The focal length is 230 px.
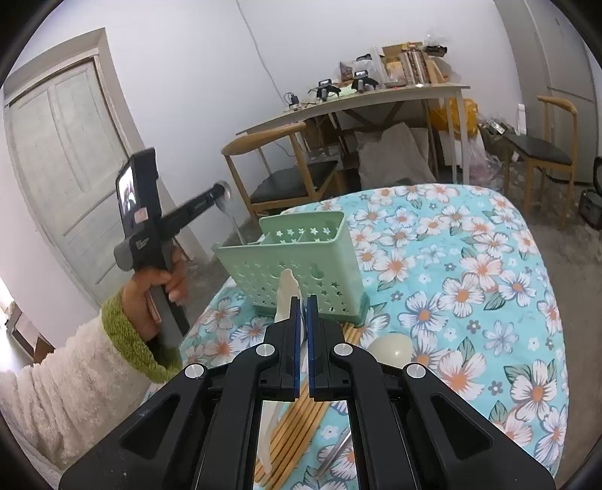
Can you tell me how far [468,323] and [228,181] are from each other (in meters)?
1.818

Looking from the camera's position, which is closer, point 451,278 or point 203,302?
point 451,278

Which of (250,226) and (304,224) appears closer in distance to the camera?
(304,224)

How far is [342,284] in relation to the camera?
0.810 ft

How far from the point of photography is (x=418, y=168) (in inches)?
52.67

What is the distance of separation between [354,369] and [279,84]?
2678 millimetres

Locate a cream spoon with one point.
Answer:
(288, 290)

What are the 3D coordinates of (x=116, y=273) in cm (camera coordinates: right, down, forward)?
(-127.6, 16.6, 114.4)

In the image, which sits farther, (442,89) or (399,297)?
(442,89)

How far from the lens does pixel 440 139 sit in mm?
1385

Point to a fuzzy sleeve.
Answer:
(75, 377)

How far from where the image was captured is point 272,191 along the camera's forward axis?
40.70 inches

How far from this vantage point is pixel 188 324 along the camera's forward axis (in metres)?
0.237

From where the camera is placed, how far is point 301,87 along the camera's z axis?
196.7 centimetres

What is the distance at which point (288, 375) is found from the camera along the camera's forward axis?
0.227ft

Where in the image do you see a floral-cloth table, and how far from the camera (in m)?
[470,264], 0.268 m

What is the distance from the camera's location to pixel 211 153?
154.1cm

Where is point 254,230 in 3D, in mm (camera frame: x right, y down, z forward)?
(-394, -128, 1698)

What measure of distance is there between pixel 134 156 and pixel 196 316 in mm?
1154

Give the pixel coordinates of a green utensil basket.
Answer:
(301,264)

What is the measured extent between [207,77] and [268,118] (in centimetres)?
81.2
